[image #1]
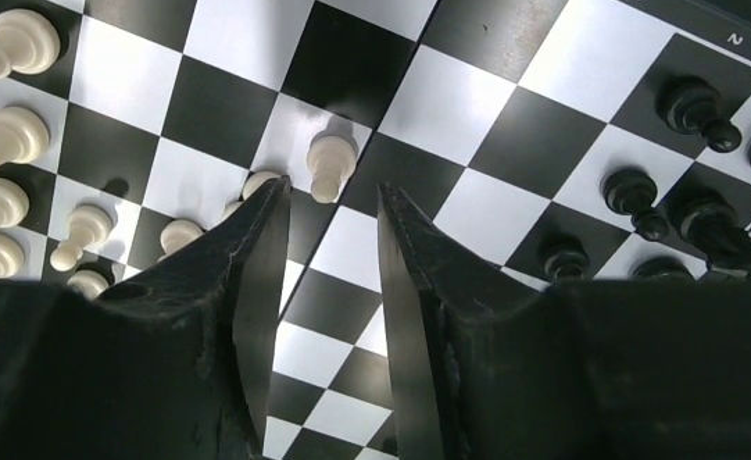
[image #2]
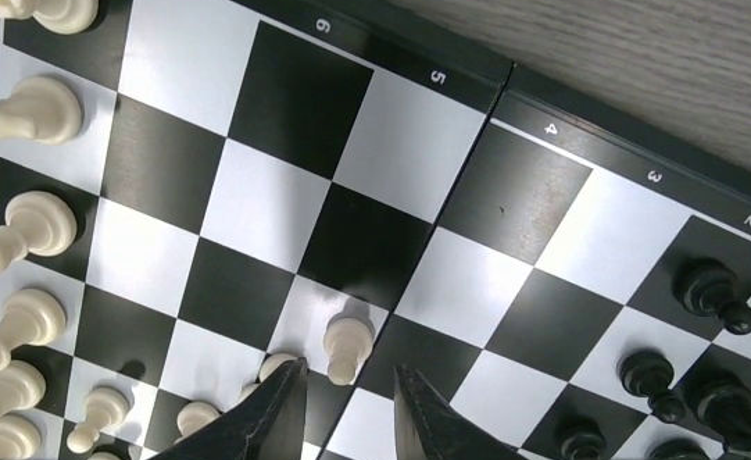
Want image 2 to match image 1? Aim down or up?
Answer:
Down
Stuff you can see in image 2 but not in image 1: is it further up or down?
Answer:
Up
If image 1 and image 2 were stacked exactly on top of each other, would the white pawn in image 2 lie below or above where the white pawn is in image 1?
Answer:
Below
